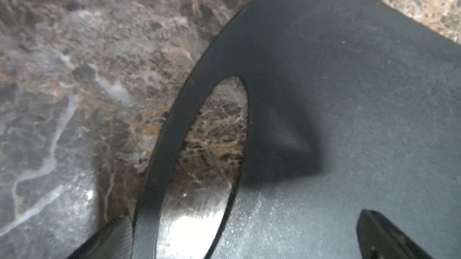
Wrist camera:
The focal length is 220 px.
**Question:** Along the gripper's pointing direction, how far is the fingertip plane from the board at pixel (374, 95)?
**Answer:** Around 4.4 centimeters

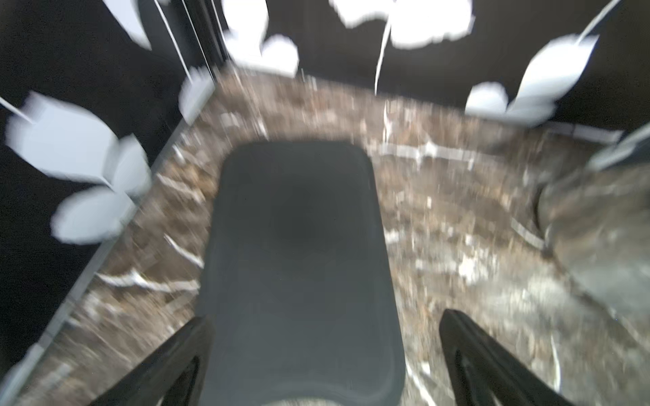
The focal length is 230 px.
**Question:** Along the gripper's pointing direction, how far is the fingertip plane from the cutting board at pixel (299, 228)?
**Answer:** Around 16.7 centimeters

